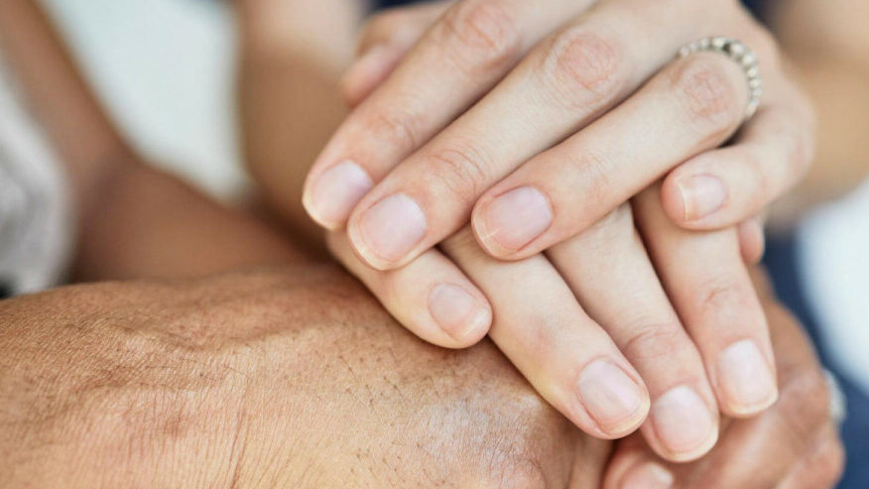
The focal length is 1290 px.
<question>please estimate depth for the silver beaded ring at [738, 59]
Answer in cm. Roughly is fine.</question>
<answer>29 cm</answer>
